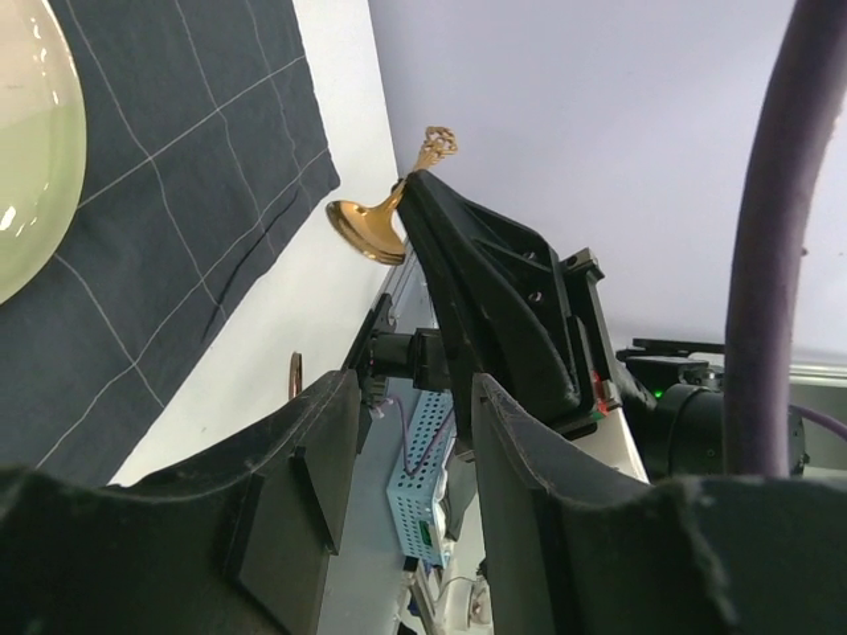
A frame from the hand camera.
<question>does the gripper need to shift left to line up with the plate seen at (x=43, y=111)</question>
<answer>yep</answer>
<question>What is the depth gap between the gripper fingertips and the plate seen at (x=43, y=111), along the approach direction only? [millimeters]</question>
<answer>156 mm</answer>
